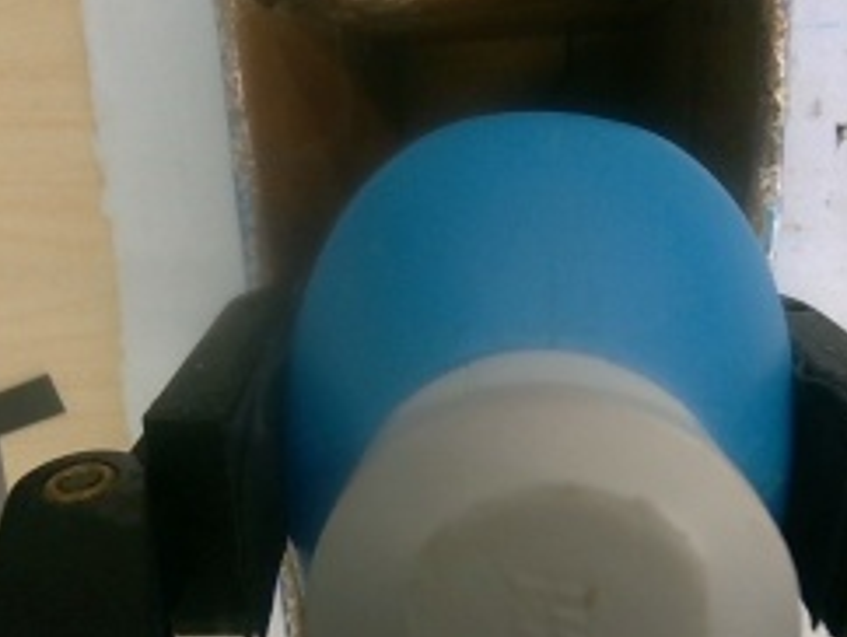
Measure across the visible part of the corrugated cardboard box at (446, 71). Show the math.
Physical size ~ 10.0 cm
Edges: (229, 71), (782, 71)
Apparent size = 782 - 229 = 553 px
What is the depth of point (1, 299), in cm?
35.0
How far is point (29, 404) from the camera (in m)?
0.36
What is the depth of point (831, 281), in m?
0.30
